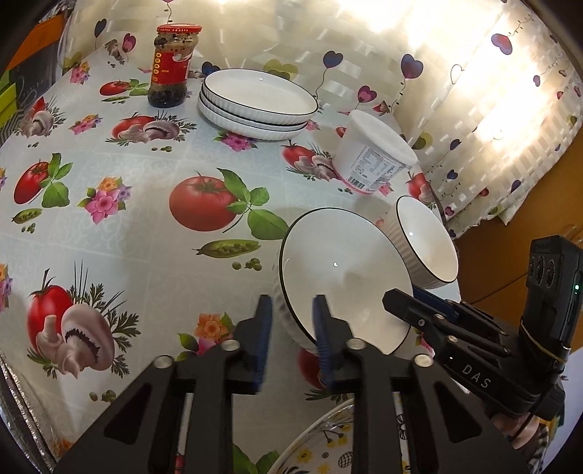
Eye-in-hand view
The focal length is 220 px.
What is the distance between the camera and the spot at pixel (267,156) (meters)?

Estimated at 0.275 meters.

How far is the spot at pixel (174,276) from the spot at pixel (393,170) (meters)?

Just about 0.286 meters.

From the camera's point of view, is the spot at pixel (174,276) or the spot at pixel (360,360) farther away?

The spot at pixel (174,276) is further.

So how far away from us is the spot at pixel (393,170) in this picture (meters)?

Approximately 0.270 meters.

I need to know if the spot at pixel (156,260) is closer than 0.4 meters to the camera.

yes

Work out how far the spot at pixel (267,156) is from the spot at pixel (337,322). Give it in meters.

About 0.240 meters apart.

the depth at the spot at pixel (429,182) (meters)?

It's 0.682 meters away.

